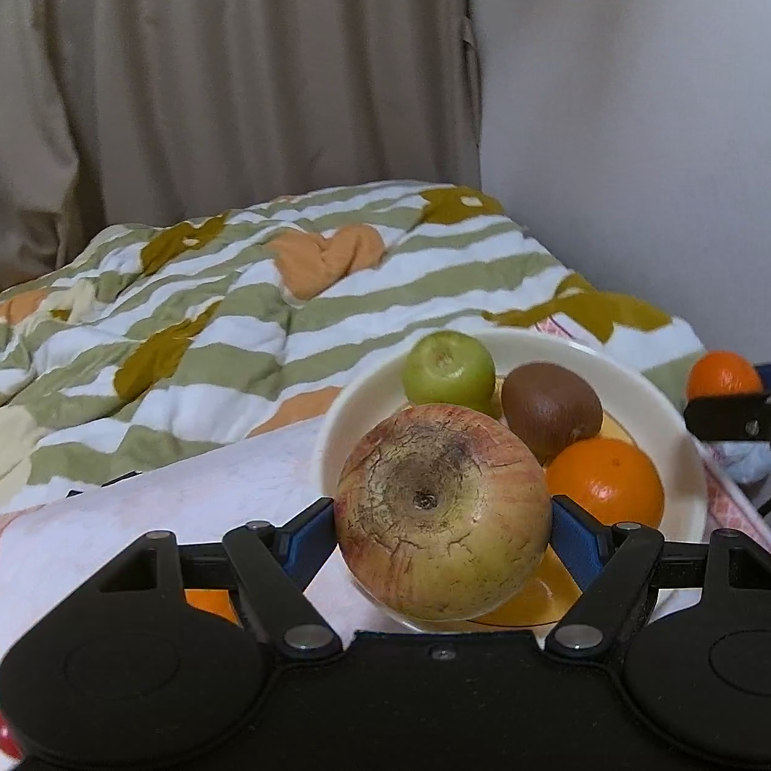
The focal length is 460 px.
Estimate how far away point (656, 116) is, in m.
0.601
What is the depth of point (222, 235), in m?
0.882
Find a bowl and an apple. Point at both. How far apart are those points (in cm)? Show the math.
Bowl: pixel (640, 409), depth ≈ 25.6 cm
Apple: pixel (449, 368), depth ≈ 24.4 cm
Difference in the image plane ≈ 11.6 cm
Depth difference = 25.6 - 24.4 = 1.2 cm
Distance = √(difference in the image plane² + depth difference²) = √(11.6² + 1.2²) = 11.7 cm
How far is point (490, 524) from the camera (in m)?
0.120
